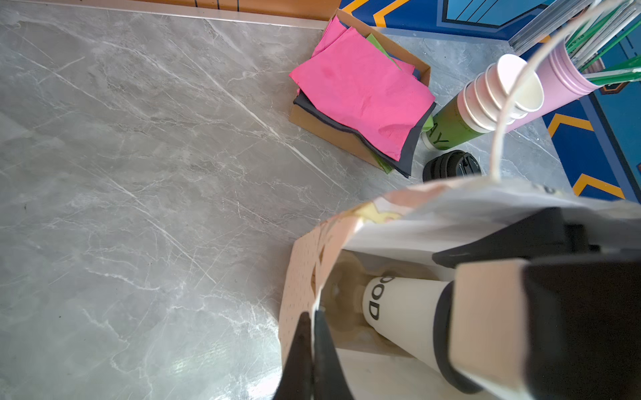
Prompt: Straight-line distance, gripper fingertips to the cardboard box near (x=341, y=139)? No need to be exact.
Response: Measured at the fingertips, my distance to the cardboard box near (x=341, y=139) is 0.32 metres.

Prompt: Approach-axis distance from fingertips to the pink napkin near (x=357, y=88), please. No need to be exact.
Response: In the gripper's forward direction, the gap from the tips to the pink napkin near (x=357, y=88) measures 0.36 metres.

Prompt: So is the pink napkin near (x=357, y=88) left of the fingers, or right of them?
Response: For alignment with the pink napkin near (x=357, y=88), the direction of travel is right.

Prompt: For alignment with the pink napkin near (x=357, y=88), how much vertical motion in the tool frame does the gripper need? No need to be exact.
Response: The TCP, moving up or down in the tool frame to center on the pink napkin near (x=357, y=88), needs to go 0.07 metres up.

